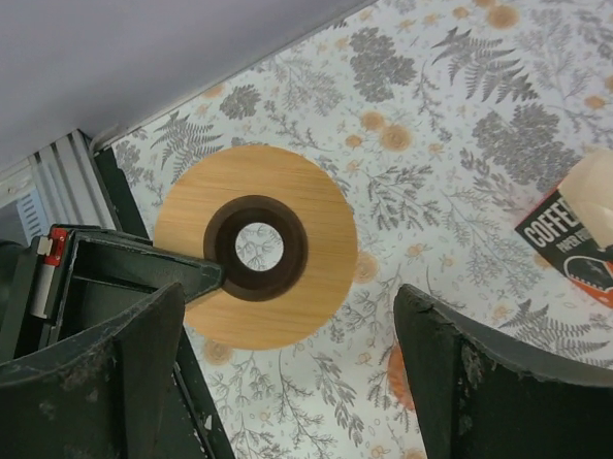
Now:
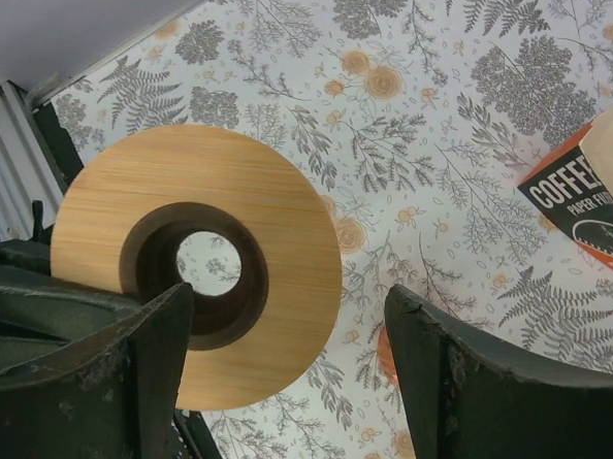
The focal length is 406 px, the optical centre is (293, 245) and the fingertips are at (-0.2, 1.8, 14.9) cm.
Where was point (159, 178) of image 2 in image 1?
[236, 179]
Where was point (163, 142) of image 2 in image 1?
[239, 156]
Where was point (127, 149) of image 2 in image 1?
[214, 160]
